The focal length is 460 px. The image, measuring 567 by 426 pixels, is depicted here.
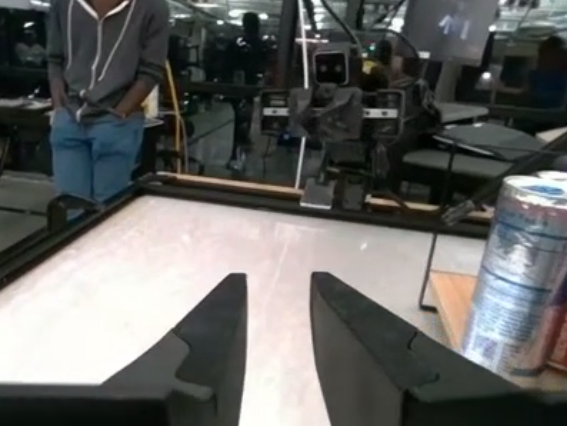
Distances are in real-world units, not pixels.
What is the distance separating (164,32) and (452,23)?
3.719 feet

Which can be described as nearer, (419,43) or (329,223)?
(329,223)

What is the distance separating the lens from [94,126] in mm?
1806

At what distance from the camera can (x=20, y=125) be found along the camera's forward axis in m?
2.193

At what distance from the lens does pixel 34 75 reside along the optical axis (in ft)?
10.515

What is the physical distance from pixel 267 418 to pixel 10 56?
152.93 inches

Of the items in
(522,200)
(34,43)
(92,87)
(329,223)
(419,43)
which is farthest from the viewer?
(34,43)

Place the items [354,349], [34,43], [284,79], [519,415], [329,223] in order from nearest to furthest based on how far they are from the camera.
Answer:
[519,415], [354,349], [329,223], [284,79], [34,43]

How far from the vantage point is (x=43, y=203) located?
322.2 cm

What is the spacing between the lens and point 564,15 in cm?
330.9

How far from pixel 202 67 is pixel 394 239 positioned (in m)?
3.229

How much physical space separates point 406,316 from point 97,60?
1.663m

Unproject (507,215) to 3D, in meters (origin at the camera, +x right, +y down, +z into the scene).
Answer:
(0.144, 0.001, 0.316)

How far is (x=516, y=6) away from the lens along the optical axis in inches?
133.00

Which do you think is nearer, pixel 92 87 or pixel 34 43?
pixel 92 87

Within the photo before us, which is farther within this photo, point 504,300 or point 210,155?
point 210,155

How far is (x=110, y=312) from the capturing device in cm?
43.9

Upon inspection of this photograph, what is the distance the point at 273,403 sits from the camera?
1.154 ft

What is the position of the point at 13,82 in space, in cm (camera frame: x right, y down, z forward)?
(-187.9, -91.1, 300.9)

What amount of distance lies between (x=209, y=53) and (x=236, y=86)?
1.095 feet

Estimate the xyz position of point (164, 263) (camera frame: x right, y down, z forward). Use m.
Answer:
(-0.147, 0.062, 0.556)

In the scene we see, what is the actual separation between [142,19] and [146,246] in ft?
4.792

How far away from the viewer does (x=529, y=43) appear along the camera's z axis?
341.9 cm
